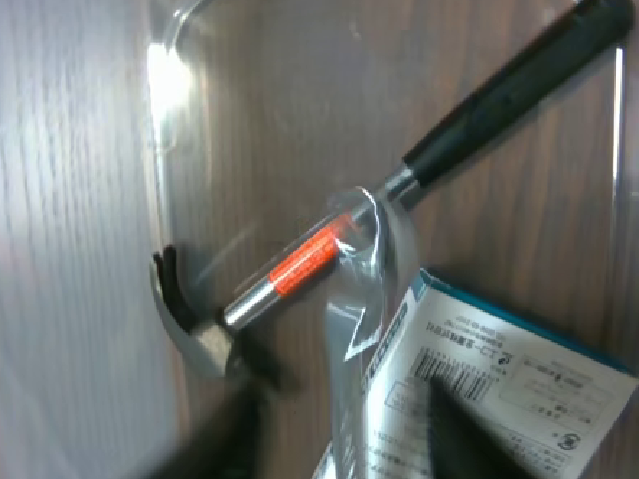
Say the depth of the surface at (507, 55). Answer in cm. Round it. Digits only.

16

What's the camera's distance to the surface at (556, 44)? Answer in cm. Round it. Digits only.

14

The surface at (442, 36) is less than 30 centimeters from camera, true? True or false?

true

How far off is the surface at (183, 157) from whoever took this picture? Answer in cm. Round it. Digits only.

17

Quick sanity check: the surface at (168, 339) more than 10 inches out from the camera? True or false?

false

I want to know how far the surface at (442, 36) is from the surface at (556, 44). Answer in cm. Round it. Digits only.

4

